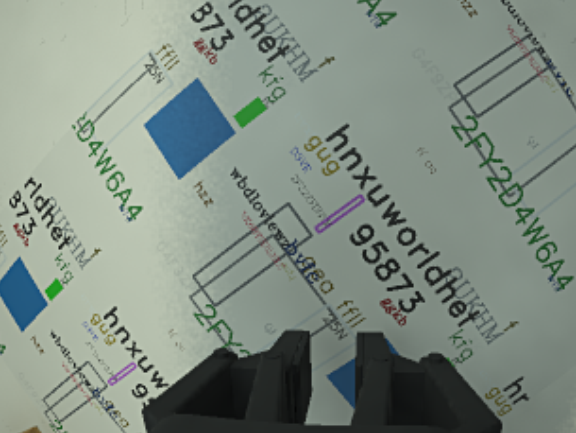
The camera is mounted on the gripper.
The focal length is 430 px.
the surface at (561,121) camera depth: 5.4 inches
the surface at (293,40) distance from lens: 6.0 inches
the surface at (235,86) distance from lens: 6.2 inches
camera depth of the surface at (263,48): 6.1 inches
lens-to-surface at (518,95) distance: 5.5 inches
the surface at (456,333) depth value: 6.0 inches
